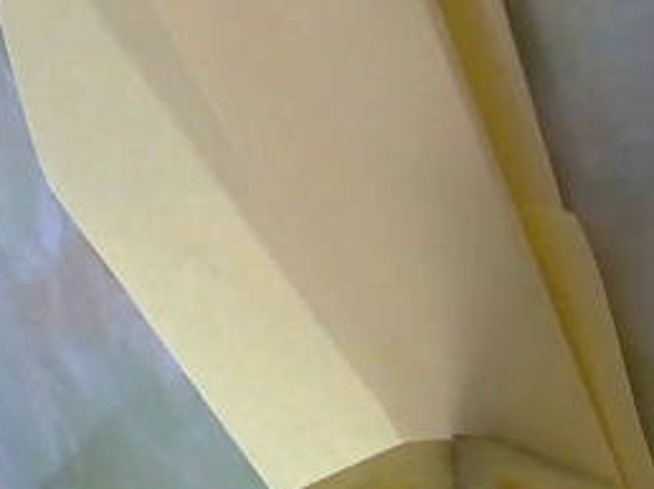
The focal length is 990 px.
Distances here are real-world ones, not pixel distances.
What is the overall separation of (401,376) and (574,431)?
2.2cm

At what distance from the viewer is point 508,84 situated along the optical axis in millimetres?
72

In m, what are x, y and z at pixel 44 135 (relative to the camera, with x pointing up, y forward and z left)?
(0.017, 0.152, 0.042)

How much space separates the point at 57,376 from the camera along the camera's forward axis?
0.628ft

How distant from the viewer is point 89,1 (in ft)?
0.40

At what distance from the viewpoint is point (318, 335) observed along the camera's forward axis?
10.9cm

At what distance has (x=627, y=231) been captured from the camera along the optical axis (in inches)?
2.77

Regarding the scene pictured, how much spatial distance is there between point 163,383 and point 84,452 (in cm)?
5.1

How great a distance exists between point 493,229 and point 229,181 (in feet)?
0.13

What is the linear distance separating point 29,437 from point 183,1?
0.14 meters

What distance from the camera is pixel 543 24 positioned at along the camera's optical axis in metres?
0.07

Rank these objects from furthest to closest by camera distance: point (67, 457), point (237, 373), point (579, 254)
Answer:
point (67, 457), point (237, 373), point (579, 254)

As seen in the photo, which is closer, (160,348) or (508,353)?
(508,353)

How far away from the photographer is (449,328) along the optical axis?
0.291ft

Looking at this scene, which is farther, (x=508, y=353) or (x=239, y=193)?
(x=239, y=193)

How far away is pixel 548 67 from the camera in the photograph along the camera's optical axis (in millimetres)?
70

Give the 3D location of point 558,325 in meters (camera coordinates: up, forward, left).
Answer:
(-0.006, 0.077, -0.018)

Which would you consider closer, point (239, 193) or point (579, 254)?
point (579, 254)

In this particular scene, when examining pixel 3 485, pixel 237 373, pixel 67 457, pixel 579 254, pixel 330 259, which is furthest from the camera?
pixel 3 485

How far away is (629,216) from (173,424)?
0.10m

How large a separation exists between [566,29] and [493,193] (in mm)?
15

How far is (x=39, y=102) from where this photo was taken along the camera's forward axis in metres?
0.15

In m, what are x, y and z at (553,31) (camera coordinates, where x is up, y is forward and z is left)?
(0.015, 0.068, -0.016)
